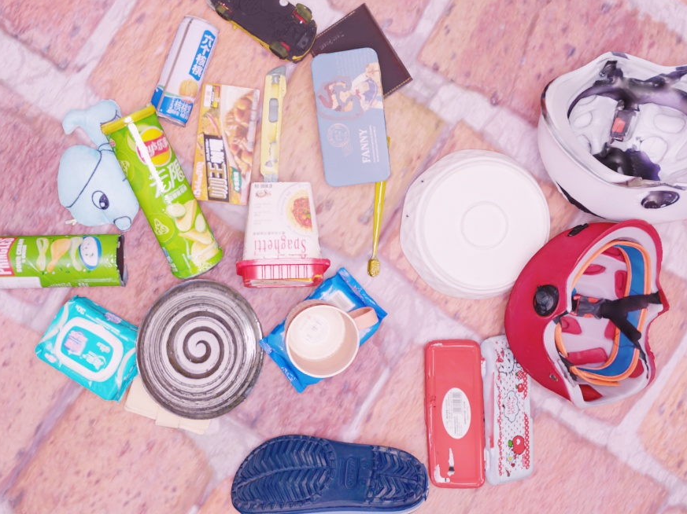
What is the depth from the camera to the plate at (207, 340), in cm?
93.0
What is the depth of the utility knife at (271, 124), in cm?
95.9
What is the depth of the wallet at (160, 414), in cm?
95.4
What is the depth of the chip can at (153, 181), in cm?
90.5
